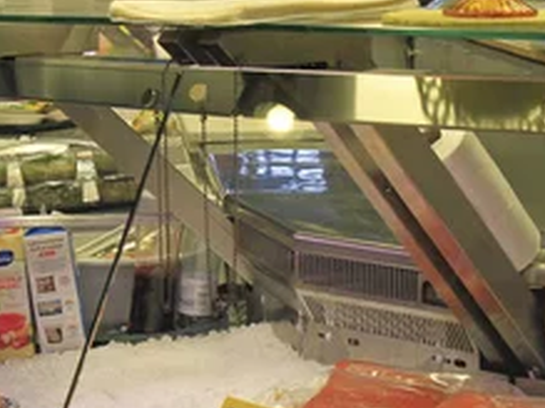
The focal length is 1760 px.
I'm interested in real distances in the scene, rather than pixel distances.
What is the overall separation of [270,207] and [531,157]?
0.45 metres

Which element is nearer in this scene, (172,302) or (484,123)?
(484,123)

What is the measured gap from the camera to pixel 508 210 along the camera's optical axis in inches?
96.5

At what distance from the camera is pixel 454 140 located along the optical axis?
2375 millimetres

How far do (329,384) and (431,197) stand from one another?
1.21 ft

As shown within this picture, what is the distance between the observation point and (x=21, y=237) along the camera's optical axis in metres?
3.20

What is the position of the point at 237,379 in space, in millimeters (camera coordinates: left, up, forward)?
(55, -279, 2806)

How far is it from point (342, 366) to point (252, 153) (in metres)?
0.55

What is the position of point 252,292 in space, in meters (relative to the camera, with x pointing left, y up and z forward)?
(0.03, -0.15, 3.03)

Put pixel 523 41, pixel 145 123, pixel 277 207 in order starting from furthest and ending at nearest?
pixel 277 207 > pixel 145 123 > pixel 523 41

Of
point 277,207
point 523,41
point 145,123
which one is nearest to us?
point 523,41

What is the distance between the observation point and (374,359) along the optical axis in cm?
273

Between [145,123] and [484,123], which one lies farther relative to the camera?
[145,123]

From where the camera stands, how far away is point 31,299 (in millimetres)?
3107

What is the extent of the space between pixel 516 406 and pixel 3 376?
0.96 m

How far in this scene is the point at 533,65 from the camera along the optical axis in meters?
1.79

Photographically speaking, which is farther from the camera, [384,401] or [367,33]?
[384,401]

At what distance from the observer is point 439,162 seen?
237 centimetres

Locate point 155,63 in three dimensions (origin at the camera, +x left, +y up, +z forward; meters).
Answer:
(0.14, 0.17, 2.09)

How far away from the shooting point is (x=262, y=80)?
200cm

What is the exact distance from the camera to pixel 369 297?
8.84 feet

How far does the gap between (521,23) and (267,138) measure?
1146mm

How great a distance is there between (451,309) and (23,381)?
31.1 inches
